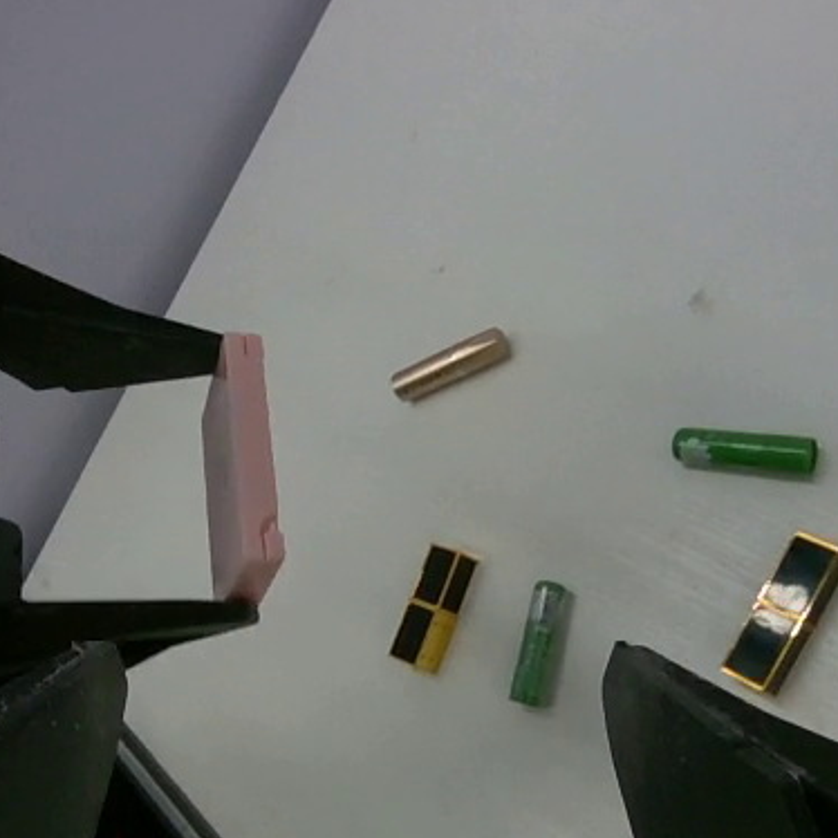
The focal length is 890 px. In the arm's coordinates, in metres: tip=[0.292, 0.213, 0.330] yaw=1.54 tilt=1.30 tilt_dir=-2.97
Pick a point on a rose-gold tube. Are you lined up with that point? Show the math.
Rose-gold tube: pixel (451, 364)
Spot straight below the gripper: (800, 789)
Gap right in the picture ≈ -0.158 m
Gap up in the picture ≈ 0.269 m
Picture right, in the arm's axes = (cos(yaw), sin(yaw)) = (cos(1.54), sin(1.54)) = (0.031, 1.000)
Picture up, in the arm's axes = (-sin(yaw), cos(yaw)) = (-1.000, 0.031)
Move = gap right × picture right + gap up × picture up = -0.158 × (0.031, 1.000) + 0.269 × (-1.000, 0.031) = (-0.274, -0.150) m
New position = tip + move = (0.292, 0.213) + (-0.274, -0.150) = (0.018, 0.063) m
Length of the move = √((-0.274)² + (-0.150)²) = 0.312 m
Lined up (within 0.02 m)? 0.312 ≥ 0.02, so no
